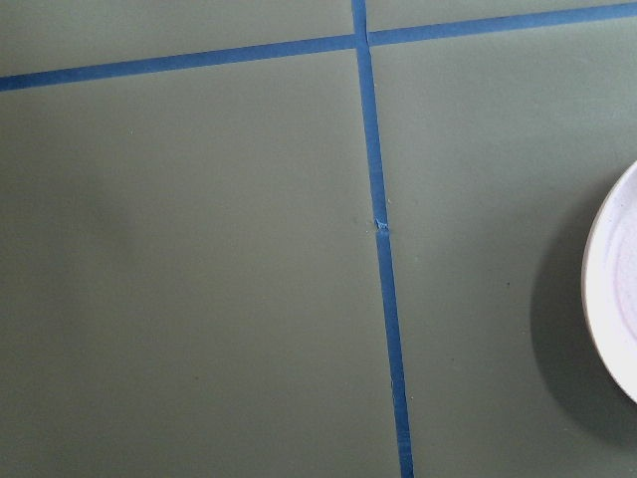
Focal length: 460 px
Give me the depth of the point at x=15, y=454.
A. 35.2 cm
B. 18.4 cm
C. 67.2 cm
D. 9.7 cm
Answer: A.
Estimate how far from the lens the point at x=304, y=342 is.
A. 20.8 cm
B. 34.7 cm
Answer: B.
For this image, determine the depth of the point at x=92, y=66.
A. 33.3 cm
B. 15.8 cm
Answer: A.
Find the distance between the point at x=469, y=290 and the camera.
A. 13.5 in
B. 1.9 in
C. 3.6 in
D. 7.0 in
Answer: A.
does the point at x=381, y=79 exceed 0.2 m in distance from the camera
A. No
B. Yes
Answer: B.
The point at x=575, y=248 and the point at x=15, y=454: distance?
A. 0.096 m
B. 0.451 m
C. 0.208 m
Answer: B.
